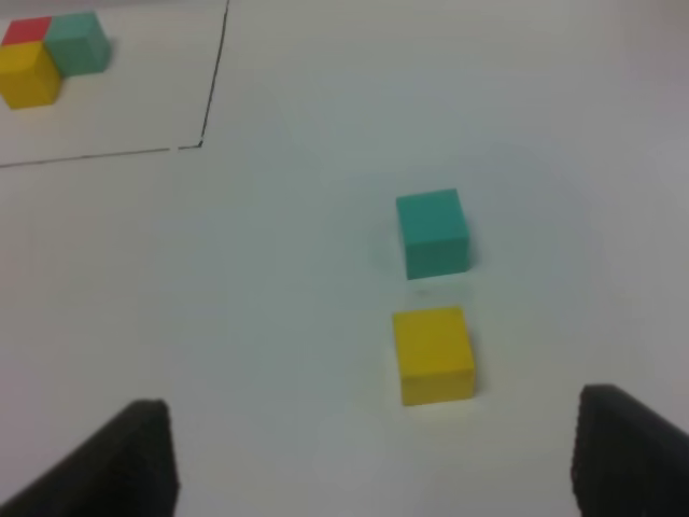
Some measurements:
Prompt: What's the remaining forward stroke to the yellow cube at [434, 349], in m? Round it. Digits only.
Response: 0.19

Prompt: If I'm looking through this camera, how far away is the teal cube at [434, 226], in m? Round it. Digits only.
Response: 0.38

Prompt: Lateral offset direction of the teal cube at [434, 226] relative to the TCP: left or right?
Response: right

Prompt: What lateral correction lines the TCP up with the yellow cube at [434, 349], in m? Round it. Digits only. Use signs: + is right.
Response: +0.05

